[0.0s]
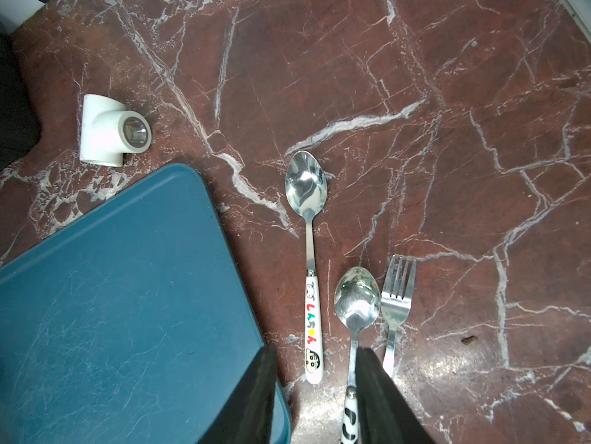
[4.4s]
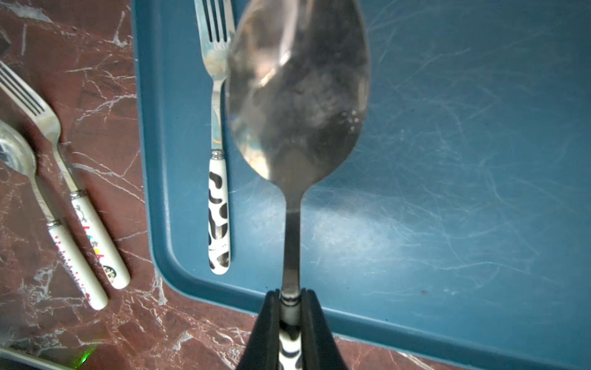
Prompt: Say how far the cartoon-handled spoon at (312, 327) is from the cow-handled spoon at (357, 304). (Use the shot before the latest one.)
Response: I'd say 4.6 centimeters.

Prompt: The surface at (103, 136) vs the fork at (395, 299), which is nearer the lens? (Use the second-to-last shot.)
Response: The closer one is the fork at (395, 299).

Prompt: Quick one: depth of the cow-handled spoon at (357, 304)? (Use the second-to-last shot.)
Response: Estimated at 18.7 centimeters.

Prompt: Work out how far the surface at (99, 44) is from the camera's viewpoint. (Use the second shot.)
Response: I'd say 14.5 centimeters.

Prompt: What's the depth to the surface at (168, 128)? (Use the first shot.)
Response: The surface at (168, 128) sits about 27.7 centimeters away.

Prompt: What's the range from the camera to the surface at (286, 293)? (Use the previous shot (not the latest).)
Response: Depth: 22.9 centimeters.

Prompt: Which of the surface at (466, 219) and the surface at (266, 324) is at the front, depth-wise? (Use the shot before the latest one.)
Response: It's the surface at (466, 219).

